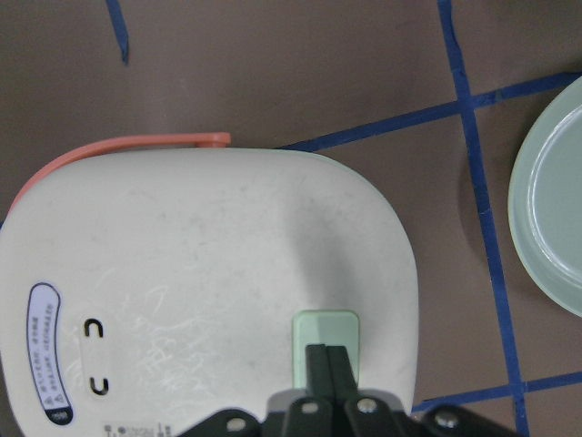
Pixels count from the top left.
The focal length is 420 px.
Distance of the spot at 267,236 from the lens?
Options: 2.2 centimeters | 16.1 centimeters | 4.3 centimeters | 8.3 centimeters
16.1 centimeters
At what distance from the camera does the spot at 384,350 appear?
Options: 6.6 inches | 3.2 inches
6.6 inches
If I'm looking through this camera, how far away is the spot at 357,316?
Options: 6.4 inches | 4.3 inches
6.4 inches
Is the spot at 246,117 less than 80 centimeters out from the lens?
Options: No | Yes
Yes
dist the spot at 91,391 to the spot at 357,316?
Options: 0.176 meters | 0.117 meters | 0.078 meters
0.117 meters
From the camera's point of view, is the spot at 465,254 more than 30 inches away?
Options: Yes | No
No
